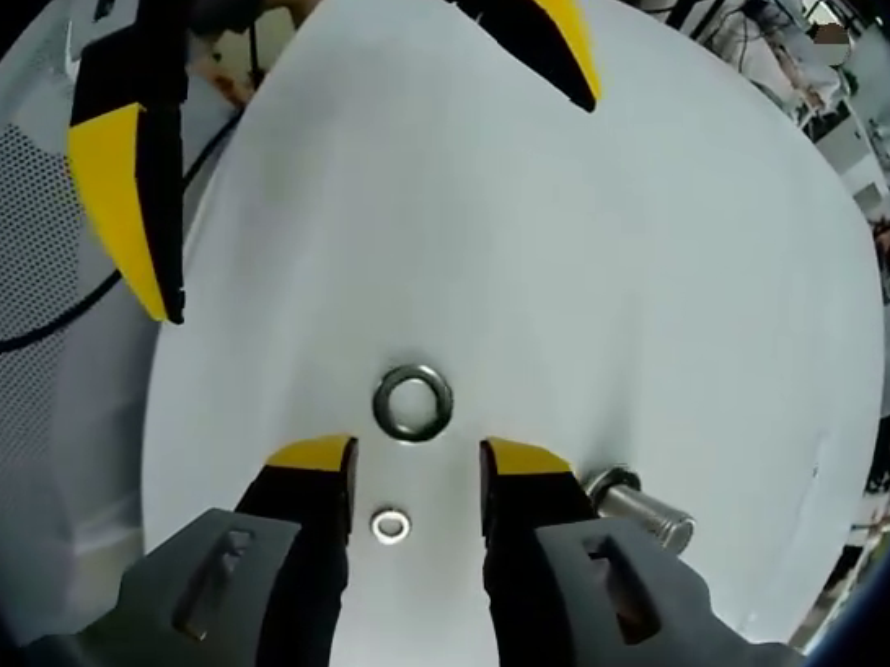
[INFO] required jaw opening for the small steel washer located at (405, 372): 3.6 centimeters
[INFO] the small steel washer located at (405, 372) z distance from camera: 15.0 centimeters
